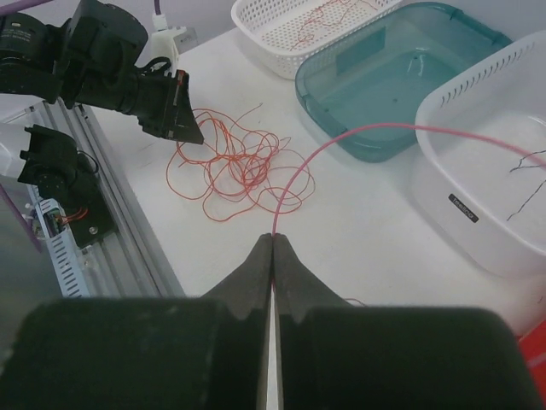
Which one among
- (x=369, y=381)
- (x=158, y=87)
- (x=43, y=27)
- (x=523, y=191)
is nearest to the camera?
(x=369, y=381)

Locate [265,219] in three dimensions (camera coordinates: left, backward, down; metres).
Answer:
(0.014, -0.547, 0.017)

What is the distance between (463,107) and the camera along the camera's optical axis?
502 mm

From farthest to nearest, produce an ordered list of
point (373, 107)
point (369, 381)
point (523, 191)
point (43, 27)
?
point (373, 107) → point (523, 191) → point (43, 27) → point (369, 381)

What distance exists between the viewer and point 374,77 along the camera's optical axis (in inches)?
26.59

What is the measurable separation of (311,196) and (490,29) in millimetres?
447

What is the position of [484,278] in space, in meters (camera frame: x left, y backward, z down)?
(-0.301, -0.472, 0.098)

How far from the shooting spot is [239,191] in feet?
1.89

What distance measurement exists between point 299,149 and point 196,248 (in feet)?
0.83

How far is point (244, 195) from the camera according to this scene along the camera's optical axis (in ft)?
1.88

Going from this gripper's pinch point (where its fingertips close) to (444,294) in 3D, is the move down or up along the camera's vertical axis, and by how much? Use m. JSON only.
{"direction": "down", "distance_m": 0.102}

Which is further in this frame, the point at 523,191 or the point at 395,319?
the point at 523,191

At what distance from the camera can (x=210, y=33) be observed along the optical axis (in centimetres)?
83.2

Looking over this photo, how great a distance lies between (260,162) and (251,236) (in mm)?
143

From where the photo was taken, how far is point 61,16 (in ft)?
2.11

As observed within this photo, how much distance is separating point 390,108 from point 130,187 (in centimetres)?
50.8

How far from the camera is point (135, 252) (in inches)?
21.42

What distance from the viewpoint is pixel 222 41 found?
2.540 ft

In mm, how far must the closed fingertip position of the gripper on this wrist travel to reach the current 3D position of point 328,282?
362

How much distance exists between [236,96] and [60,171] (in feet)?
1.17

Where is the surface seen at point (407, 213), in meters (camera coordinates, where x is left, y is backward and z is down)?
(-0.213, -0.529, 0.007)

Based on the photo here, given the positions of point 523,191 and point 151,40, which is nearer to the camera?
point 151,40

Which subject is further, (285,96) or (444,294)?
(285,96)

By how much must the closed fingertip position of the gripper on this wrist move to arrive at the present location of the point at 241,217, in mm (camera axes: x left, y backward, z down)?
(53, -404, -4)

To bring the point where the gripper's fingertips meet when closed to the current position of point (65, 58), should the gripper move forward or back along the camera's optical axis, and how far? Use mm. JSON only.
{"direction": "forward", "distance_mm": 203}

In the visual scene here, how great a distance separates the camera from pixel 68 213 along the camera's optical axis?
564mm

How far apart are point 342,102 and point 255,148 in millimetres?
196
